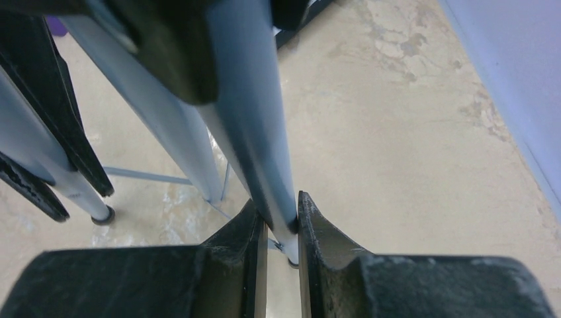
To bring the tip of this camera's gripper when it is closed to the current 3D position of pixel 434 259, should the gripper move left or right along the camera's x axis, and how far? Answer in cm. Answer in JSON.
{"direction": "right", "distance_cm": 1.9}

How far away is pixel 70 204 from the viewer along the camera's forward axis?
293mm

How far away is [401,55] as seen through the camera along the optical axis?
40.1 centimetres

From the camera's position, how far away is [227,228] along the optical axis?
0.095 metres

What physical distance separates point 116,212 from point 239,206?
0.127 m

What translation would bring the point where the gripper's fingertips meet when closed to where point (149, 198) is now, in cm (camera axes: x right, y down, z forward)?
(-14.4, 1.2, 15.8)

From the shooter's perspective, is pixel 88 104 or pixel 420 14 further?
pixel 420 14

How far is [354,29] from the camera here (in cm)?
40.1

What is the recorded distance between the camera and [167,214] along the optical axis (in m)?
0.304

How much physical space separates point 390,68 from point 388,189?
168 mm

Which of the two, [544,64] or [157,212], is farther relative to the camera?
[544,64]

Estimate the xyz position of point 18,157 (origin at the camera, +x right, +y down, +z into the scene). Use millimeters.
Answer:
(-95, -2, 101)

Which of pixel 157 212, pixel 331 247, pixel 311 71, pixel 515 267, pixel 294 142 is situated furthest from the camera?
pixel 311 71

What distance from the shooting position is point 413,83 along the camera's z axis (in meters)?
0.391

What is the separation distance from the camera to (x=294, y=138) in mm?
346

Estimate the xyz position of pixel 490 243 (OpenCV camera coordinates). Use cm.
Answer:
(24.9, 9.8, 34.6)

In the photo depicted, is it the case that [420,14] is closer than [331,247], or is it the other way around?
[331,247]

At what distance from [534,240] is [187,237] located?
1.370ft

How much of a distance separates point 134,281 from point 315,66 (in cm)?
37.6

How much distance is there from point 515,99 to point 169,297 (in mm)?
513

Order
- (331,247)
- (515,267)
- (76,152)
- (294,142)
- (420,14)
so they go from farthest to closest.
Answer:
1. (420,14)
2. (294,142)
3. (76,152)
4. (331,247)
5. (515,267)

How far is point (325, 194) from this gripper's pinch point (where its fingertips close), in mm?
191

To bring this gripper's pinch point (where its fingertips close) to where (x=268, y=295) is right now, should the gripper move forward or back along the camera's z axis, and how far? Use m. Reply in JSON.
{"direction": "forward", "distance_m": 0.149}

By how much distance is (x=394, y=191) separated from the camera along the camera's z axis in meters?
0.346

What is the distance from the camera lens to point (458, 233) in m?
0.344

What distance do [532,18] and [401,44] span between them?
15.6 cm

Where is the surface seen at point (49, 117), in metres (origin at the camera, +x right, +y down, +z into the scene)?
(-0.090, -0.017, 0.108)
